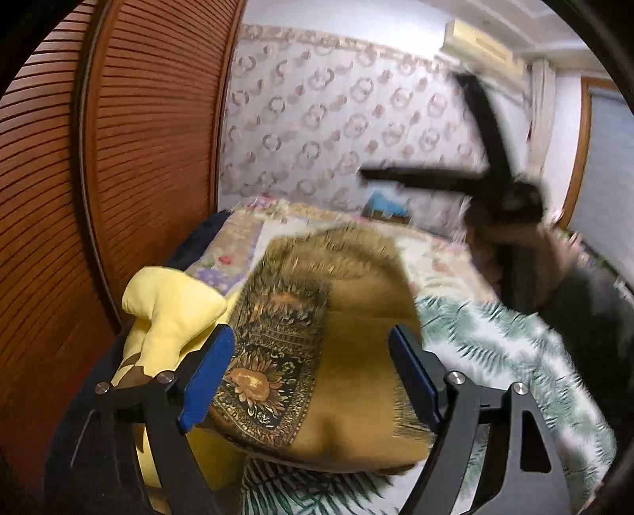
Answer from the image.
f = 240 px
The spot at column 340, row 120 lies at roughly 1.63 m from the camera.
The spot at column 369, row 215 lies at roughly 1.84 m from the camera.
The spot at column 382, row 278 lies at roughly 0.28 m from the camera.
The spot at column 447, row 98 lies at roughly 1.42 m from the camera.
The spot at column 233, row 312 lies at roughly 0.21 m from the camera.
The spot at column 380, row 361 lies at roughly 0.18 m from the camera.
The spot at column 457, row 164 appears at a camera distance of 1.69 m.
